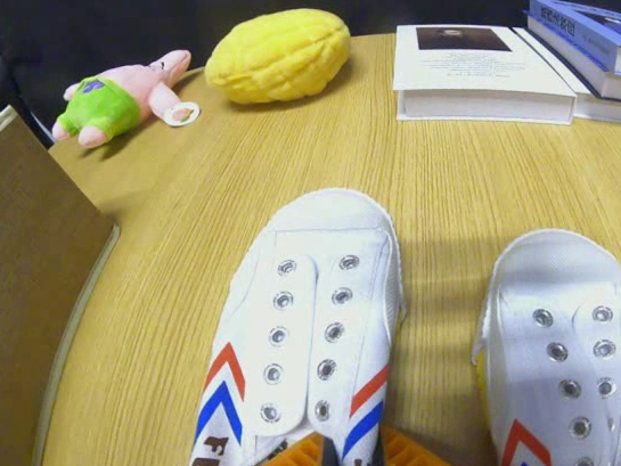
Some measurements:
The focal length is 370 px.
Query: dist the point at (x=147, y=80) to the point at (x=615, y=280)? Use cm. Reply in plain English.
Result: Around 57.7 cm, point to point.
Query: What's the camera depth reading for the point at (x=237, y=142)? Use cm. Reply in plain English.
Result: Maybe 36.4 cm.
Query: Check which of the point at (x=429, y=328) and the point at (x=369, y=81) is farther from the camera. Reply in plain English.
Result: I'd go with the point at (x=369, y=81).
